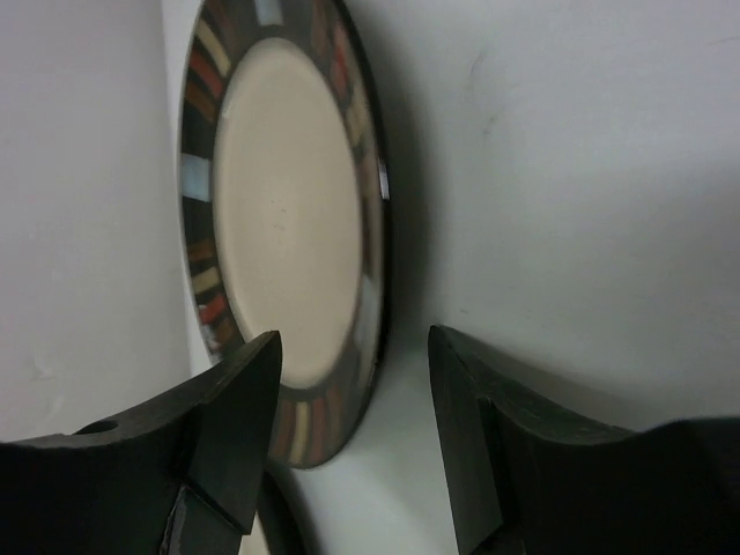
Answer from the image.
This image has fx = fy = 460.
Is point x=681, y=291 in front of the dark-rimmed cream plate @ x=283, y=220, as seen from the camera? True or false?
true
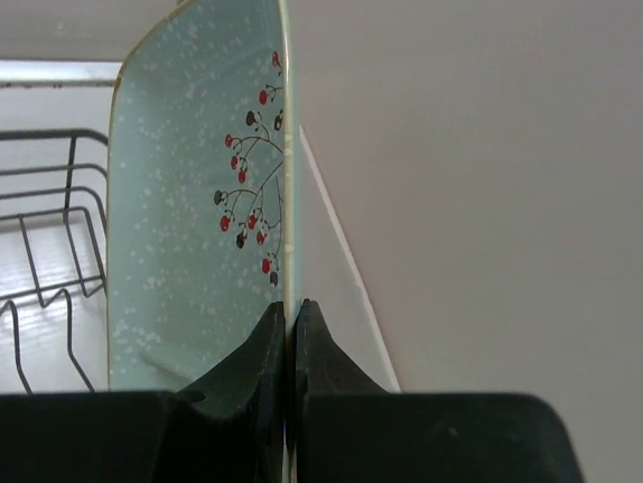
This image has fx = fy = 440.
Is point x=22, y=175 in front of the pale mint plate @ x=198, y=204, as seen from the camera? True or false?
false
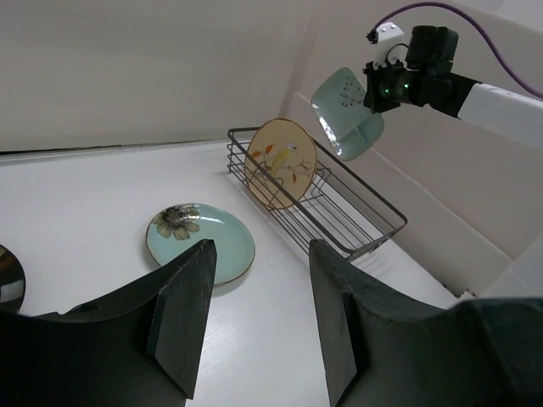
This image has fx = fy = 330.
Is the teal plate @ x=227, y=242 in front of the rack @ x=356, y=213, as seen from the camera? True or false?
true
